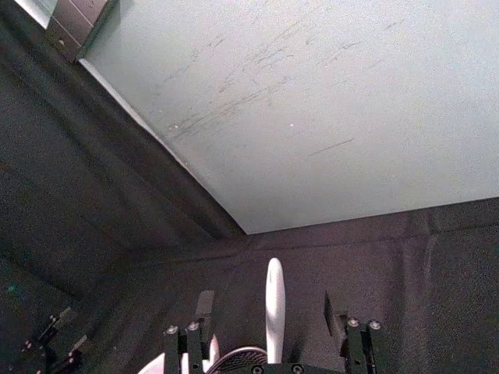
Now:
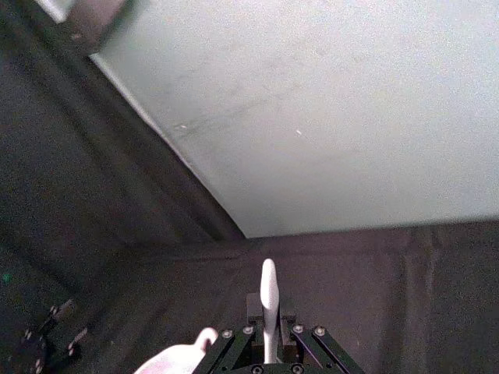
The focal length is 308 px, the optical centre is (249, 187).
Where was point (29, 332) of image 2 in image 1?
[29, 342]
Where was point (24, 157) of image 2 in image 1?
[18, 167]
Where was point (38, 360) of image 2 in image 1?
[39, 370]
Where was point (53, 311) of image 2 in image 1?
[52, 319]
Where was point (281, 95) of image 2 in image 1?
[272, 88]
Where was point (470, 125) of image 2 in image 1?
[464, 107]
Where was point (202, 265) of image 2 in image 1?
[201, 264]
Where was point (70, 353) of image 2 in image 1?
[70, 361]
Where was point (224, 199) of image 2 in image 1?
[222, 197]
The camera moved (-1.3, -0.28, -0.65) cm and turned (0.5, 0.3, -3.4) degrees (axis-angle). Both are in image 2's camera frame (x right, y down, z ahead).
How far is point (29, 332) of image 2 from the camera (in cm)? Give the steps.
In image 1: (29, 342)
Lens distortion: small
With the camera's turn undone = (29, 342) rotated by (-0.5, -0.3, 3.4) degrees = (17, 332)
Parallax in x = 17 - 29 = -12 px
Pixels from centre = 17 - 249 = -232 px
Depth = (focal length * move right - pixels from centre * move ahead) / parallax = (308 * (-1.3) - (-232) * (-0.65)) / (-12) = (-400.4 - 150.8) / (-12) = -551.2 / (-12) = 45.9 cm
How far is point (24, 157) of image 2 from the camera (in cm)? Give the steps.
In image 1: (18, 167)
Lens distortion: small
With the camera's turn undone = (18, 167) rotated by (-0.5, -0.3, 3.4) degrees = (17, 156)
Parallax in x = 17 - 24 = -7 px, too small to triangulate
Depth ~ 77.9 cm
